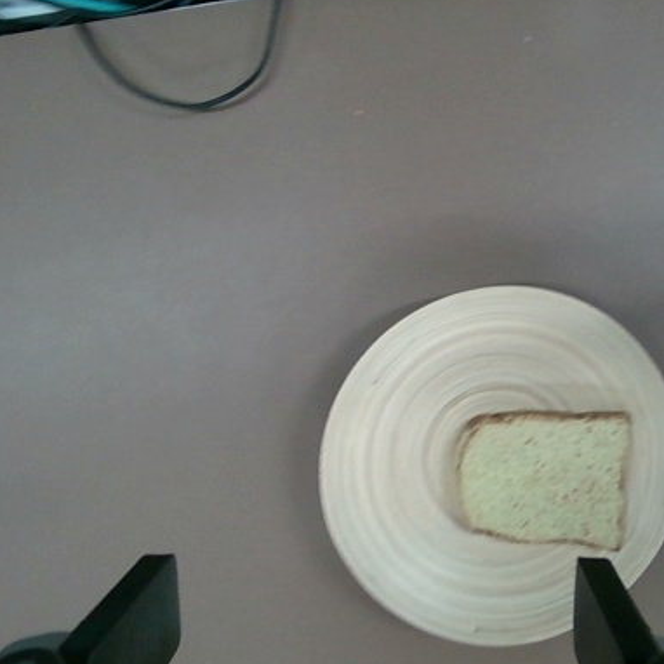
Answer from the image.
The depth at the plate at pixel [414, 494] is 57.6cm.
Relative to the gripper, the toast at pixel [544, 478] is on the right.
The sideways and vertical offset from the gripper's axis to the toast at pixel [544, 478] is 11.5cm to the right and 8.7cm down.
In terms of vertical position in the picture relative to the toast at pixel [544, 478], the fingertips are further down.
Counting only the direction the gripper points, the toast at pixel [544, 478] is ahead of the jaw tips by 39.5cm.
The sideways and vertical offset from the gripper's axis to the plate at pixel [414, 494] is 0.6cm to the right and 10.3cm down.
